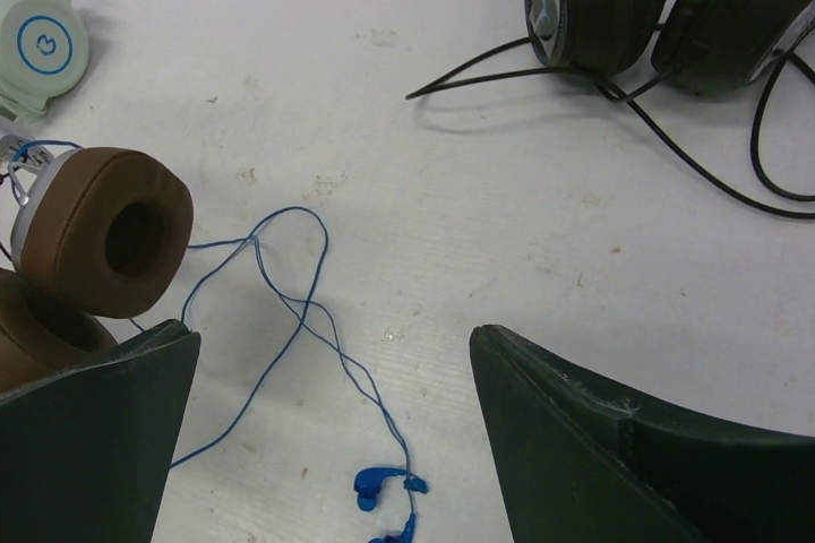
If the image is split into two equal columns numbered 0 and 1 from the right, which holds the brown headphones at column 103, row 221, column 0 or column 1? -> column 1
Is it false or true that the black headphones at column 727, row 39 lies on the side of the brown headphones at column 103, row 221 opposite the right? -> false
